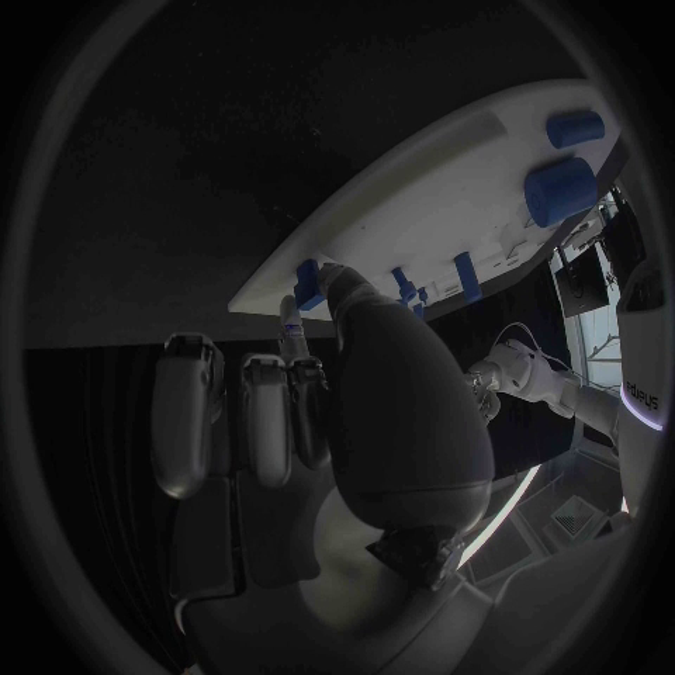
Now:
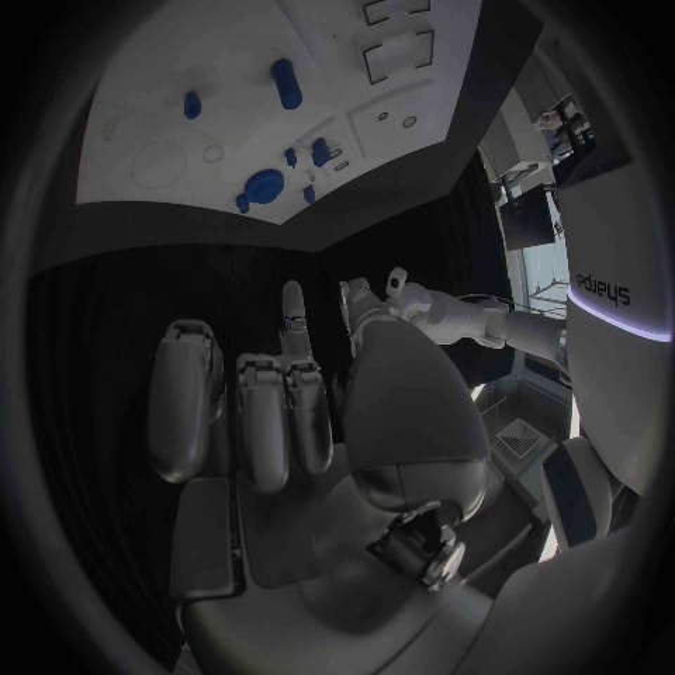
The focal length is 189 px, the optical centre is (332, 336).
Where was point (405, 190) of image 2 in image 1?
[485, 291]
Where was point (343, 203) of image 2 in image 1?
[435, 307]
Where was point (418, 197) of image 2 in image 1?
[492, 292]
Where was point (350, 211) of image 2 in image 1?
[437, 311]
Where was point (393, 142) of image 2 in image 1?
[493, 273]
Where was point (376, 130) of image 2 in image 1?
[487, 271]
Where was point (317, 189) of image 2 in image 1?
[423, 304]
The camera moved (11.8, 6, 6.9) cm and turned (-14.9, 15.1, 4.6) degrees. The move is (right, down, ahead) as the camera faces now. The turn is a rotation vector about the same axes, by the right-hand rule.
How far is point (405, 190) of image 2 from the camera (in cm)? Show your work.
Same point in image 1: (485, 291)
Lens distortion: too large to triangulate
Depth ≈ 45.8 cm
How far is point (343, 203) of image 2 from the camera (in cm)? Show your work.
Same point in image 1: (435, 307)
Lens distortion: too large to triangulate
Depth ≈ 43.7 cm
